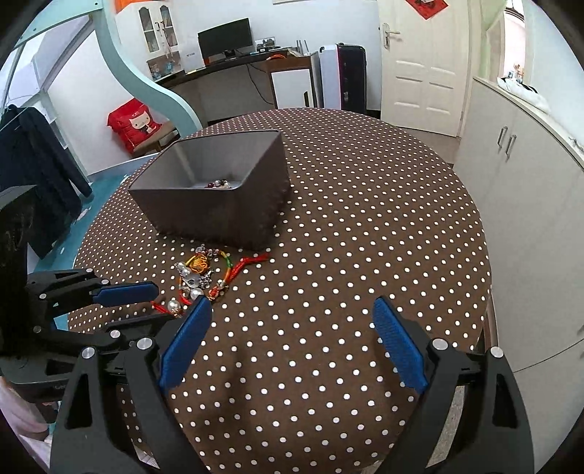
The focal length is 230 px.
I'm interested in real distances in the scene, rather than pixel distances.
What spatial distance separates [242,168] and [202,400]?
23.1cm

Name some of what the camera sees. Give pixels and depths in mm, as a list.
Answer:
- round table (365, 219): 201 mm
- grey tin box (208, 212): 169 mm

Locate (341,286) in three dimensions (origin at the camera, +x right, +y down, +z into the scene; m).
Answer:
(0.037, 0.037, 0.163)

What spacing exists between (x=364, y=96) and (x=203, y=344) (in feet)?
5.825

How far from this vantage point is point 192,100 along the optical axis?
1.925m

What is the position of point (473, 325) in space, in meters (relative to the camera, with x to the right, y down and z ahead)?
(0.138, 0.066, 0.120)

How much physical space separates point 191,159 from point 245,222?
15.1 cm

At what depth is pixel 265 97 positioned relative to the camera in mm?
1941

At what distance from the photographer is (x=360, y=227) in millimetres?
196

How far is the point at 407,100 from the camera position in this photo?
61.41 inches

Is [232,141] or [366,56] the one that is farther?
[366,56]

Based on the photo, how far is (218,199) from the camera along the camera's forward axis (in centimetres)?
15.4

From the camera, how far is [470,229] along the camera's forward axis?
173 mm

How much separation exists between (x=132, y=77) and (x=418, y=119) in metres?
2.193

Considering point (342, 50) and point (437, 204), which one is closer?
point (437, 204)

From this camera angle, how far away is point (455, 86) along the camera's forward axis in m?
1.267

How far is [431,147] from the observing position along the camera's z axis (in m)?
1.558

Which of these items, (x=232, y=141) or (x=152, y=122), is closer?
(x=232, y=141)
